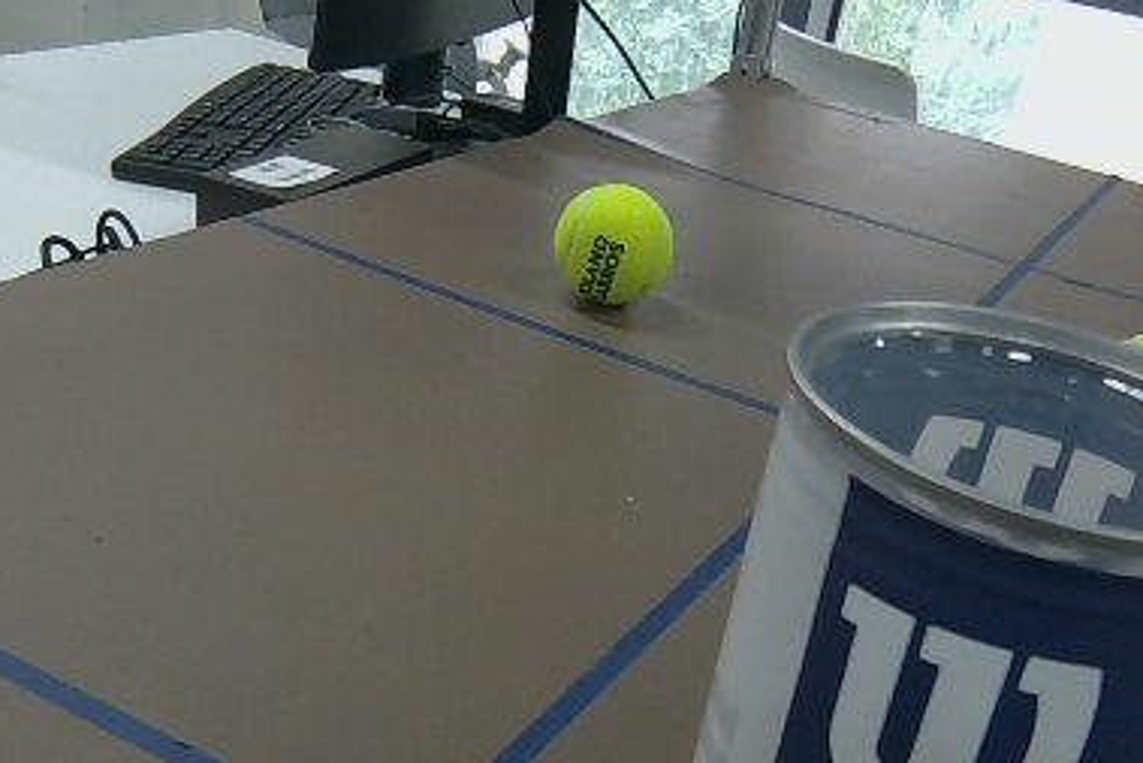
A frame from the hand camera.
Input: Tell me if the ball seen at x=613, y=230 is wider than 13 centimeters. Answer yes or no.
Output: no
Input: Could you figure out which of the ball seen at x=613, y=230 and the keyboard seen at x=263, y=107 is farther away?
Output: the keyboard
